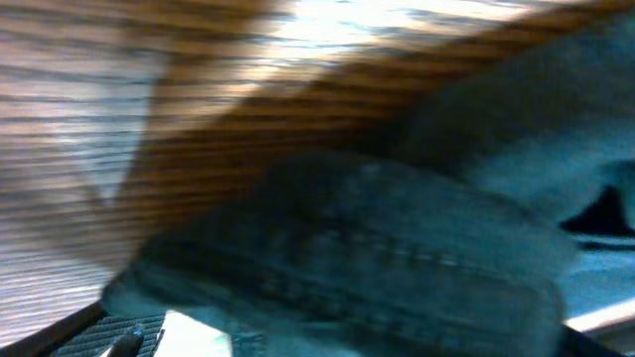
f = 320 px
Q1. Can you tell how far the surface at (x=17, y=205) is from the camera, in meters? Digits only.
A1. 0.06

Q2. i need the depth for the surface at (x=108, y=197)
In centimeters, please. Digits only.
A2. 7

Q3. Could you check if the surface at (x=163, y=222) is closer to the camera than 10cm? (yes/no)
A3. Yes.

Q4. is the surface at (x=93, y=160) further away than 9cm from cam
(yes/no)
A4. No.

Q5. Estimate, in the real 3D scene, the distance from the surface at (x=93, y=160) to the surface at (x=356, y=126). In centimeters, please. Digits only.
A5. 5

